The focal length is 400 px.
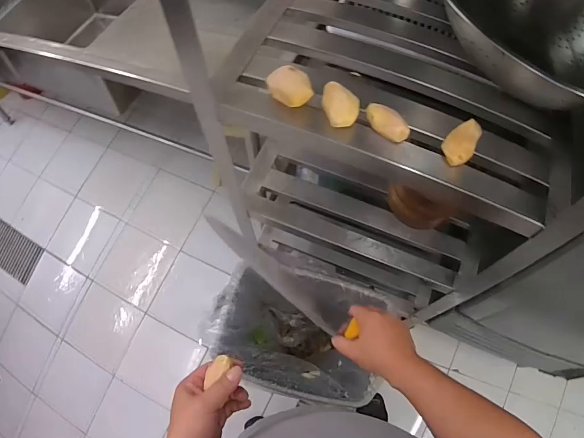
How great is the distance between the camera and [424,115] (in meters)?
0.568

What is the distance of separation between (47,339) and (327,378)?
112.4cm

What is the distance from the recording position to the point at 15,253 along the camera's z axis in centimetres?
142.4

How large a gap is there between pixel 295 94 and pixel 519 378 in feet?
4.213

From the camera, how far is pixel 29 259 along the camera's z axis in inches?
56.09

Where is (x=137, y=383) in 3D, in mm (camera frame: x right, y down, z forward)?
(-547, 586, 1268)

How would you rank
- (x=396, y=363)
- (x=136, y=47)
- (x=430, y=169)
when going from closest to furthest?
(x=430, y=169) → (x=396, y=363) → (x=136, y=47)

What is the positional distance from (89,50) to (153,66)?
0.203m

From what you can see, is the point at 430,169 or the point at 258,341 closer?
the point at 430,169

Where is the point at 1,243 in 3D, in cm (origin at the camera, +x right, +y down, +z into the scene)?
(-127.8, 10.2, 142.7)

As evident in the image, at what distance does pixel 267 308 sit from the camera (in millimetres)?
1108

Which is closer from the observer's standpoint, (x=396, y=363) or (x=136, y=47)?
(x=396, y=363)

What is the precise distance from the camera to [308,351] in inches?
46.79

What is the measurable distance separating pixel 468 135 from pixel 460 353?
1.055 metres

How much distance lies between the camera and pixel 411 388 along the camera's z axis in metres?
0.469

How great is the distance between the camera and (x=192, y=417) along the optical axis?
40.2 cm

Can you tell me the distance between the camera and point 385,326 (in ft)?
1.744

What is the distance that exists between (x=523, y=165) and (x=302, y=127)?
0.280 metres

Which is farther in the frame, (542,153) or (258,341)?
(258,341)

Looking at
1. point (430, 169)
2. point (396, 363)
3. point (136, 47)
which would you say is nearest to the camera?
point (430, 169)

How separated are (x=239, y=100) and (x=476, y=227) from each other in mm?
521

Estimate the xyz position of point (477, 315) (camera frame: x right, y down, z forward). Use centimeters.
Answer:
(45.5, 23.4, 88.9)

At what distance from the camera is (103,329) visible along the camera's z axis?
1355 mm
